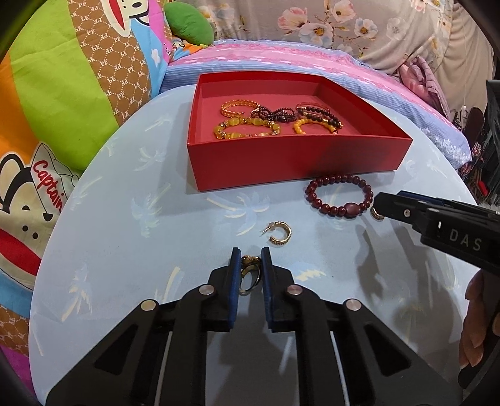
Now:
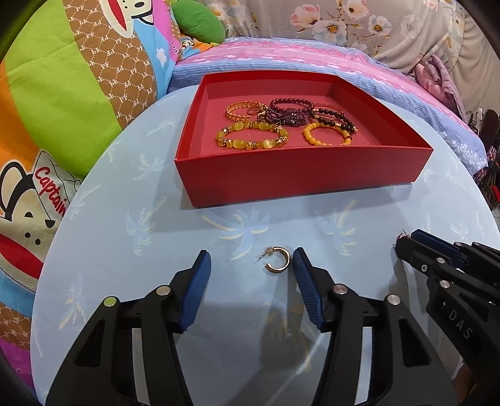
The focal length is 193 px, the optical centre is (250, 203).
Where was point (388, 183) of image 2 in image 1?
[372, 170]
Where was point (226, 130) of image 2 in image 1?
[223, 124]
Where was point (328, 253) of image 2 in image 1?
[323, 227]
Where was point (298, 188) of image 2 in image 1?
[293, 173]
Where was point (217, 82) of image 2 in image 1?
[210, 81]
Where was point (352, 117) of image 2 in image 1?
[337, 114]
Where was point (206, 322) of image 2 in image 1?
hidden
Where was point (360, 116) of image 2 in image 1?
[345, 113]
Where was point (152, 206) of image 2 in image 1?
[157, 192]
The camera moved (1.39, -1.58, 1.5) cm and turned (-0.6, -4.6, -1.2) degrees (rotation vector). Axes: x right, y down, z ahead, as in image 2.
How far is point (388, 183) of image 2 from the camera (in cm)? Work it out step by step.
In image 1: (372, 170)
Lens distortion: too large to triangulate
Estimated depth ≈ 15.7 cm
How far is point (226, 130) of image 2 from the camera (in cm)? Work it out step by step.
In image 1: (223, 124)
Lens distortion: too large to triangulate
Estimated depth ≈ 21.0 cm
